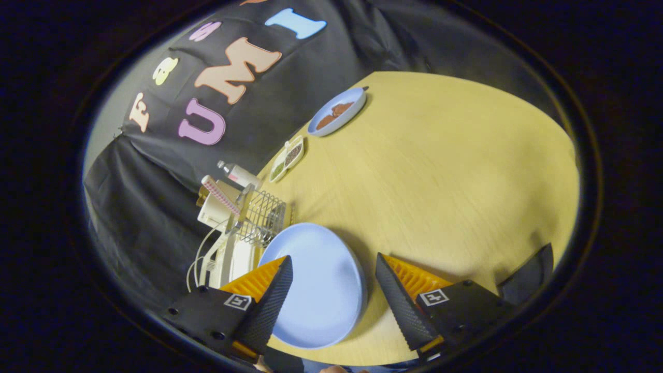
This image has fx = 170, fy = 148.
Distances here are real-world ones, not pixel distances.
What distance separates pixel column 397, row 115 from pixel column 260, row 234? 350 mm
Given pixel column 231, row 131 and pixel column 462, row 129, return the one farther from the camera. pixel column 231, row 131
How far is pixel column 231, row 131 from pixel column 429, row 140? 906 mm
Depth estimate for pixel column 429, row 140, please. 188 mm
Depth to pixel column 325, row 233, please. 206 mm
What's the spatial distance between pixel column 325, row 233 and pixel column 471, row 147? 213 mm
Where along the depth axis is pixel column 397, row 115, counting from the camera? 268 mm
Are the camera and pixel column 260, row 234 more than 100 mm apart? Return a boolean. true
